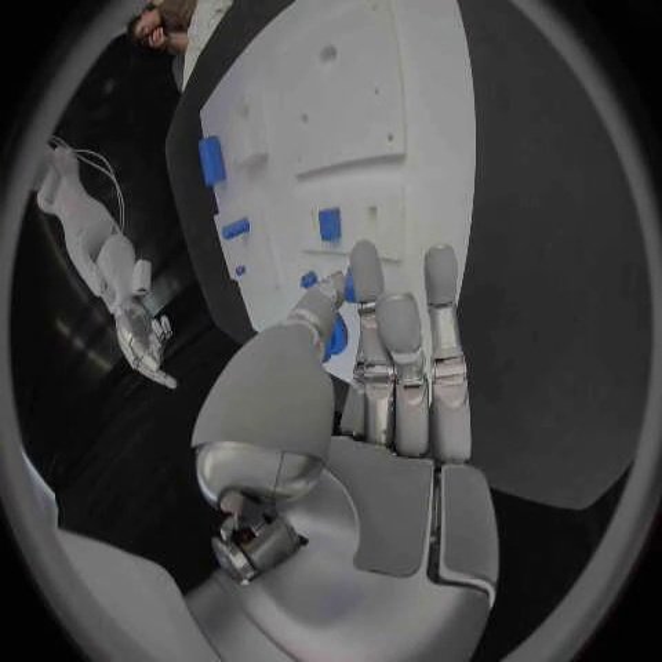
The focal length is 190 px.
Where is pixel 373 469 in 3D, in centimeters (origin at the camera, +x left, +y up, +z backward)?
(-1.5, -4.5, -6.7)

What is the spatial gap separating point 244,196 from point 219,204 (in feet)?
0.306

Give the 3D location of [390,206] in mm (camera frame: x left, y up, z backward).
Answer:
(-44, 79, -132)

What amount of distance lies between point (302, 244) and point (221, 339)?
4.234 feet

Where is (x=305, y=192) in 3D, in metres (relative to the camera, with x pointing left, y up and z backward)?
(0.030, 0.112, -0.168)

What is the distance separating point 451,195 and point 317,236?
5.04 inches

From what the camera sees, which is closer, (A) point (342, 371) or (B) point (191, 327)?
(A) point (342, 371)

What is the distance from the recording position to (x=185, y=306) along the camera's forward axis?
111.6 centimetres

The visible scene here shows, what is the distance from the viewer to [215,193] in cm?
26.5

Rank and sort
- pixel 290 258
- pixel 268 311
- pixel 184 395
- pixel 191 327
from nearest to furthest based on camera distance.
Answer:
pixel 290 258
pixel 268 311
pixel 184 395
pixel 191 327

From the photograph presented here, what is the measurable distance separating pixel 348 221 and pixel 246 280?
22.4cm

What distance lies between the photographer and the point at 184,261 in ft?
3.319

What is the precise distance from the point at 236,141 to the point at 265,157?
0.138 ft

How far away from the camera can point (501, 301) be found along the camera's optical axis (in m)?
0.118

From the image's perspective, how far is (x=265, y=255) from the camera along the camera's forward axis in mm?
241

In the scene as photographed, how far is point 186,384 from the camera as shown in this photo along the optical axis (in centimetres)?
87.7

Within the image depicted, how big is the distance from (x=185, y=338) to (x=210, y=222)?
1211mm

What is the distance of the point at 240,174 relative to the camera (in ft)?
0.694

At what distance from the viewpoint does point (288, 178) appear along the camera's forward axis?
0.175 meters

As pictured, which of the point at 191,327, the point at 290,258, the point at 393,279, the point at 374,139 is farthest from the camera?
the point at 191,327

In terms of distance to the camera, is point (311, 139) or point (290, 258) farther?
point (290, 258)

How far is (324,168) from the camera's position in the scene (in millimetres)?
151

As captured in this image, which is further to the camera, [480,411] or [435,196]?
[480,411]
